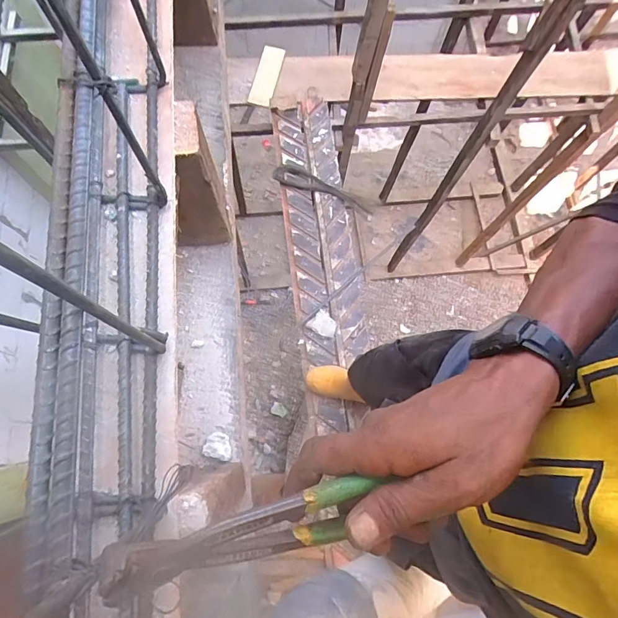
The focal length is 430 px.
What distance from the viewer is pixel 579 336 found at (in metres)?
0.27

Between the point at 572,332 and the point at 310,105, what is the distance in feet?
5.59

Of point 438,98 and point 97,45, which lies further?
point 438,98

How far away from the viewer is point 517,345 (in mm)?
262

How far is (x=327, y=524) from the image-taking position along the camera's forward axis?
26.2 cm

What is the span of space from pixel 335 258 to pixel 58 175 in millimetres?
1270

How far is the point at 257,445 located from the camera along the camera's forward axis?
2833mm

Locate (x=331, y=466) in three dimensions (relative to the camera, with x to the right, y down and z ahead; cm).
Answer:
(1.3, 9.0, 24.6)

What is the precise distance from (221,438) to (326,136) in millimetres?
1402

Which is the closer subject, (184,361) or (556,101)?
(184,361)

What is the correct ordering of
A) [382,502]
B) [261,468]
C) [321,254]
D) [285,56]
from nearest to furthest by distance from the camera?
1. [382,502]
2. [321,254]
3. [285,56]
4. [261,468]

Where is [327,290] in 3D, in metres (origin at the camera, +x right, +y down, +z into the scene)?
(0.063, -0.065, 1.469)

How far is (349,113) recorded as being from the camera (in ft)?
5.53

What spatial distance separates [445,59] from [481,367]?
6.722ft

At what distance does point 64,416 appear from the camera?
23.4cm

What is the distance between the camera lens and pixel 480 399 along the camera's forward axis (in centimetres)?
24.6

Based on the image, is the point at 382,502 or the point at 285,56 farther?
the point at 285,56

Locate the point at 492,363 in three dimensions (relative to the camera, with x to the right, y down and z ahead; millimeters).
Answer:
(114, 34, 266)

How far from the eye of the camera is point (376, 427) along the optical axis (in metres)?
0.25

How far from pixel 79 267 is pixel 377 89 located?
191.5 cm

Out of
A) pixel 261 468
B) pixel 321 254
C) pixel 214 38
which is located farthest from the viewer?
pixel 261 468

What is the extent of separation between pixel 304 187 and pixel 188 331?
1.04 metres

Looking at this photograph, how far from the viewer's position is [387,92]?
6.145 feet
